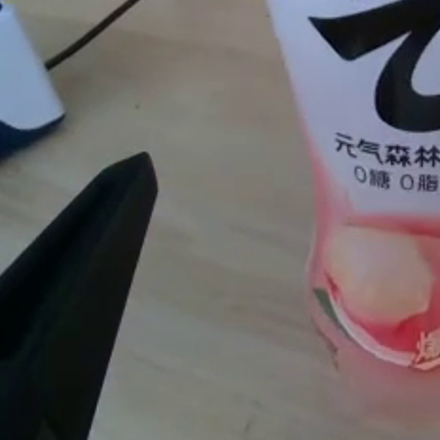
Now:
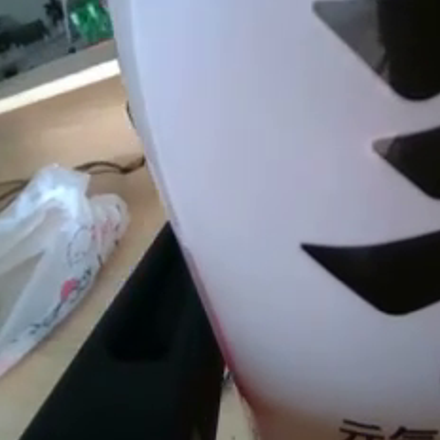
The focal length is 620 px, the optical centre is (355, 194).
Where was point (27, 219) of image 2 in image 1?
out of view
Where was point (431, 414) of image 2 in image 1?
moved
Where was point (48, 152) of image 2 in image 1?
out of view
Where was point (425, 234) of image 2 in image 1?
moved
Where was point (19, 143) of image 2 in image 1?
out of view
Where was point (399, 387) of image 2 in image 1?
moved
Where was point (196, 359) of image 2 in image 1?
on the gripper
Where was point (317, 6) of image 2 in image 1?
moved
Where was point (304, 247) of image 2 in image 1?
moved
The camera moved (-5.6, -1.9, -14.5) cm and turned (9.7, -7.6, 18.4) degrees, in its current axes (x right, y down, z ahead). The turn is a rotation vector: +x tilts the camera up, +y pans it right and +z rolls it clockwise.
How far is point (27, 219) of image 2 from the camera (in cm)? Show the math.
In image 1: out of view, so can't triangulate
Estimated depth ≈ 74.4 cm
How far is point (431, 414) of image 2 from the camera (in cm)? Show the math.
In image 1: it moved, so can't triangulate
Estimated depth ≈ 7.5 cm
